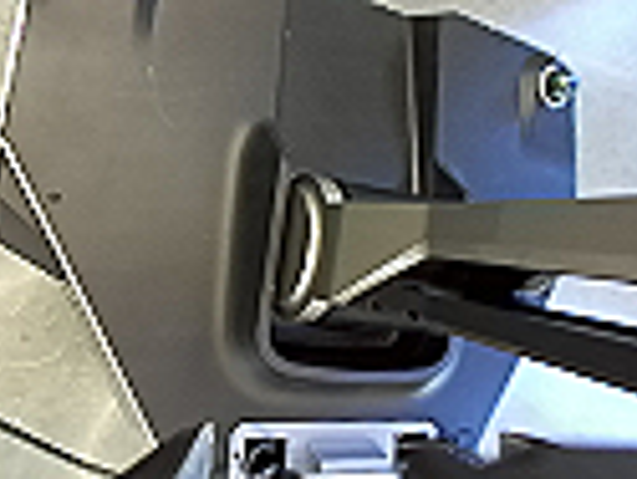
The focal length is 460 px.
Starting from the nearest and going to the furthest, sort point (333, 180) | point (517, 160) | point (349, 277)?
point (349, 277), point (333, 180), point (517, 160)

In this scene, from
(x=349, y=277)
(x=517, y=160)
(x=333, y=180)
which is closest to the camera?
(x=349, y=277)

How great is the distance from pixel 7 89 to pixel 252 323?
274 mm

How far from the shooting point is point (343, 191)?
37.5cm

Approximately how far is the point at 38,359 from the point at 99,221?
1.270ft

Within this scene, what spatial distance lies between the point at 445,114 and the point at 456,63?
64mm

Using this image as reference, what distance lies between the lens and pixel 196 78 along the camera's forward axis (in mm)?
409

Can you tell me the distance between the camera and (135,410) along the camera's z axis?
1.188 ft

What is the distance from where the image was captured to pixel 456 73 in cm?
55.5

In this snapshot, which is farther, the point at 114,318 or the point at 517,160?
the point at 517,160

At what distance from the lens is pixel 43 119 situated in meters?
0.354

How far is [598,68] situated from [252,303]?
1.069 m

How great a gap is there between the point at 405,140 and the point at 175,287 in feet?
1.060

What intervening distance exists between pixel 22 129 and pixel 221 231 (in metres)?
0.178

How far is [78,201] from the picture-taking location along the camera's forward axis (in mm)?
361

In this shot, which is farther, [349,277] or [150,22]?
[150,22]

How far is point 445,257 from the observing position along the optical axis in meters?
0.281

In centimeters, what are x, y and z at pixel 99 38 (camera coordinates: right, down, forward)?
(-18.6, -17.1, 37.6)

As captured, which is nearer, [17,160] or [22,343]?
[17,160]

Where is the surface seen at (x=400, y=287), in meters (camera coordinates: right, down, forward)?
(0.052, 0.032, 0.307)

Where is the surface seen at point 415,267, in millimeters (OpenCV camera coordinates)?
(65, 19, 323)

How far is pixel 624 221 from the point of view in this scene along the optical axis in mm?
191

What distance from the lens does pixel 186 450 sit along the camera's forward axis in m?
0.108
